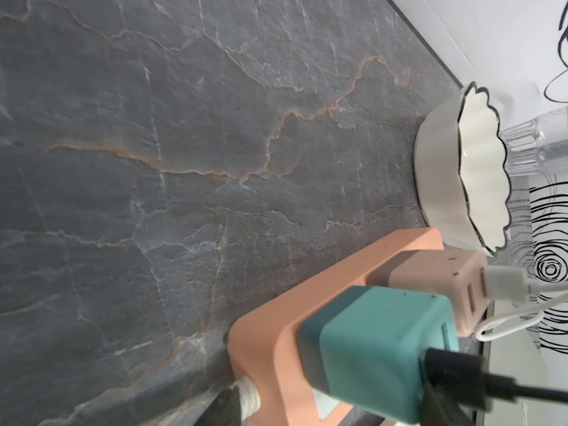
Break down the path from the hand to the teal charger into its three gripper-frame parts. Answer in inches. 0.5 to the right, 0.4 up, 0.4 forward
